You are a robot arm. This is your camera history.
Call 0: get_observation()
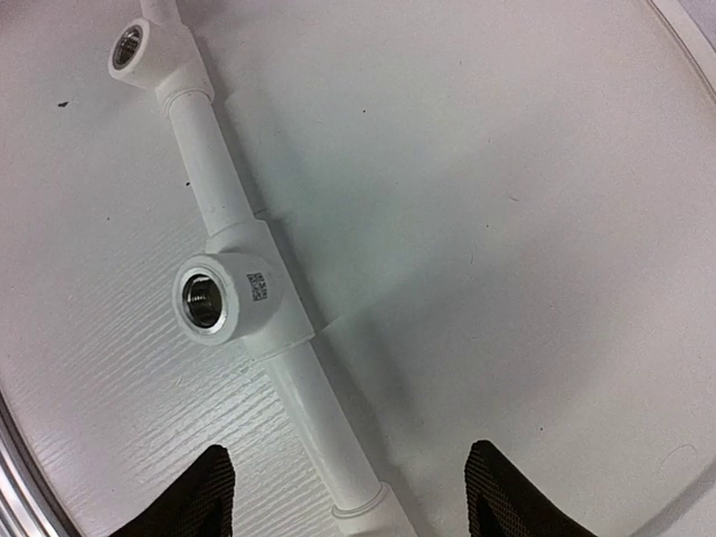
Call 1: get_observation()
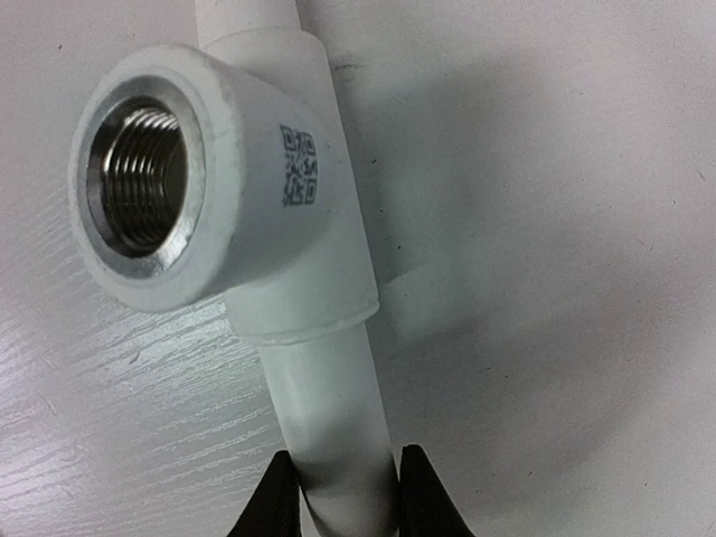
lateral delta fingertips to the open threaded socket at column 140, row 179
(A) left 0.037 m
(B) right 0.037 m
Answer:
A
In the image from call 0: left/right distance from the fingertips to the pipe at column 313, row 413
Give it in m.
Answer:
left 0.019 m
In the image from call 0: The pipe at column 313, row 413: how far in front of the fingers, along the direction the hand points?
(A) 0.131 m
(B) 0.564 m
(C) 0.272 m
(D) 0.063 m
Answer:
D
